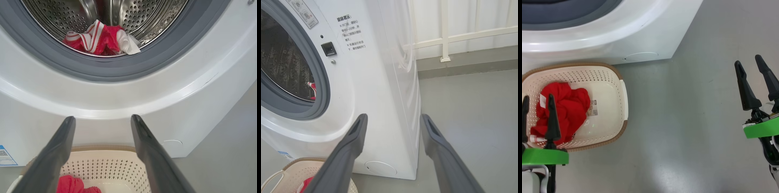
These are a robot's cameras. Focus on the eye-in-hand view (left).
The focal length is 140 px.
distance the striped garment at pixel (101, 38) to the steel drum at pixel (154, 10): 32.0 centimetres
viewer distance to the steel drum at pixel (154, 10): 49.9 centimetres
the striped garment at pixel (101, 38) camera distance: 27.7 centimetres
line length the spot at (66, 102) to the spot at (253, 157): 65.5 centimetres
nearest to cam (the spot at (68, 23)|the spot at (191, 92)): The spot at (191, 92)
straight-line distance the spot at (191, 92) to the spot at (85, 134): 22.5 centimetres
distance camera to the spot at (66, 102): 24.9 centimetres
